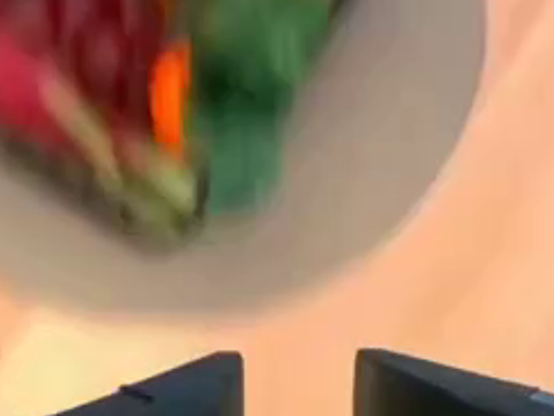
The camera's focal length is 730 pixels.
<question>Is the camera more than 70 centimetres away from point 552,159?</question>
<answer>no</answer>
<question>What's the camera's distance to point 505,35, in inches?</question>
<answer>17.7 inches</answer>
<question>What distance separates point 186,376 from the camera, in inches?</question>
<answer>3.5 inches</answer>
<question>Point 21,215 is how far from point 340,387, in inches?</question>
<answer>7.9 inches</answer>
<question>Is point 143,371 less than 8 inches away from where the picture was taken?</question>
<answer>no</answer>
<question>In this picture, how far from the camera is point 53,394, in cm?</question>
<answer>37.9 centimetres</answer>
